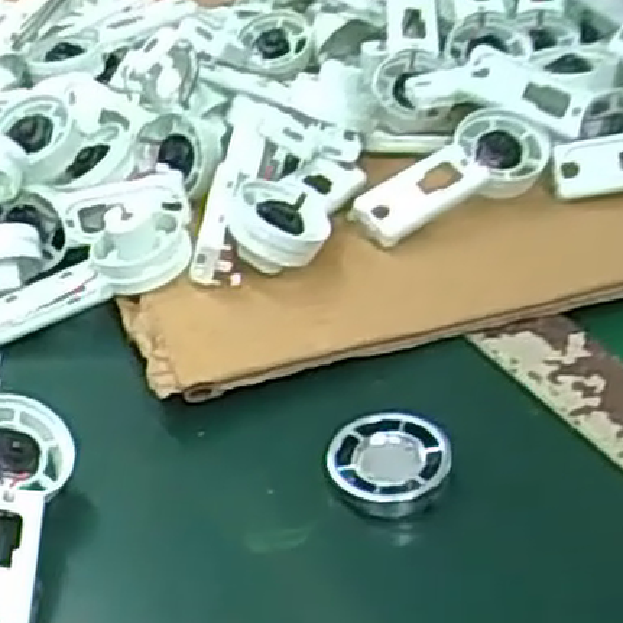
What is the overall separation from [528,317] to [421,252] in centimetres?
5.1

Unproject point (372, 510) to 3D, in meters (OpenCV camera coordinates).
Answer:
(0.019, 0.064, 0.368)

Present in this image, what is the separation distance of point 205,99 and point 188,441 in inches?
7.35

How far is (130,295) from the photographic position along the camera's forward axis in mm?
450

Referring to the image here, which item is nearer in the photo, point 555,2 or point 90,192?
point 90,192

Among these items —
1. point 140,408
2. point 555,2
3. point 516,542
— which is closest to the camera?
point 516,542

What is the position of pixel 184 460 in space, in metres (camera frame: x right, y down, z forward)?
(-0.044, 0.052, 0.391)

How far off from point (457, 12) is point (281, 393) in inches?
9.93

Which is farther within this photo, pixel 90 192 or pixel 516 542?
pixel 90 192

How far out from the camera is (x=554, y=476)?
38.7 centimetres

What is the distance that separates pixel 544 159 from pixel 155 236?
6.88 inches

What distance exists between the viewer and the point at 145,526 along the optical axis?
1.212 feet

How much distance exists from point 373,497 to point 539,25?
0.322 m

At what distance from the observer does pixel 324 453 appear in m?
0.385

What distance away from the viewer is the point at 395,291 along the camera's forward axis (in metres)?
0.454

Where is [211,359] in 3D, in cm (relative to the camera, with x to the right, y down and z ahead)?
(-3.6, 1.7, 41.0)

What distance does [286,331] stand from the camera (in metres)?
0.423

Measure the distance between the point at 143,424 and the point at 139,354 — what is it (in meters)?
0.029

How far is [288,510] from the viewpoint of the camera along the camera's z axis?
371 millimetres

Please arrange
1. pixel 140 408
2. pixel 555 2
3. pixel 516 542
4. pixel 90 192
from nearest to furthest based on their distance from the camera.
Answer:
pixel 516 542 → pixel 140 408 → pixel 90 192 → pixel 555 2

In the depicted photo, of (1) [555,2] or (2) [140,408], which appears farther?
(1) [555,2]

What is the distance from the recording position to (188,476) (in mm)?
384

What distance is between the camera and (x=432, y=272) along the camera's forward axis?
18.23 inches
